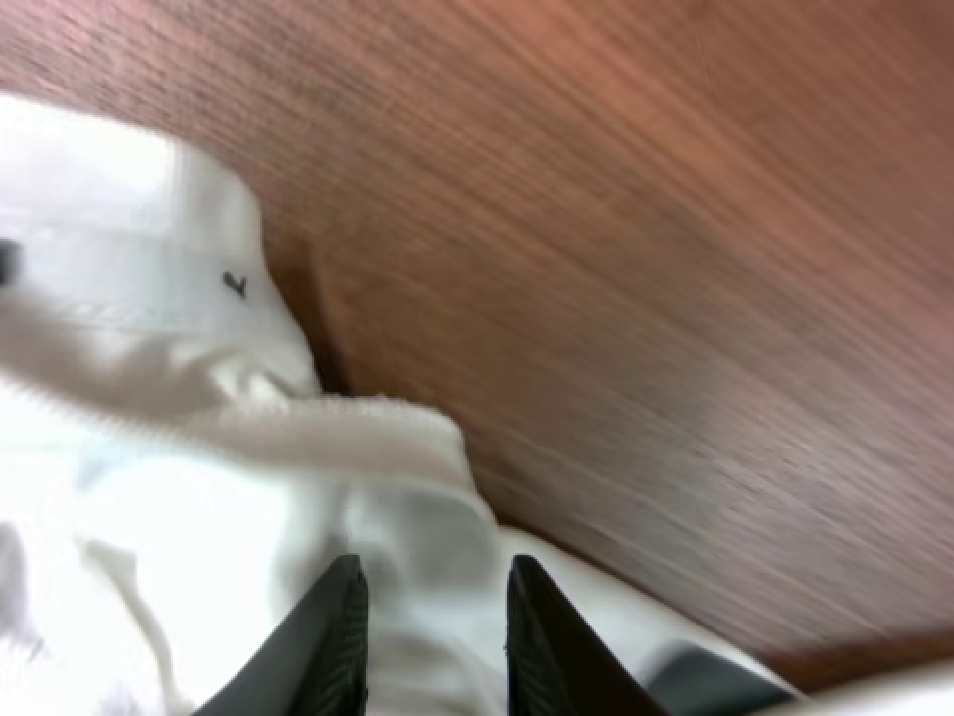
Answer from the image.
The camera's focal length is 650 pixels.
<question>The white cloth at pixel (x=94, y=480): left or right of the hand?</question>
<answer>Left, I think.</answer>
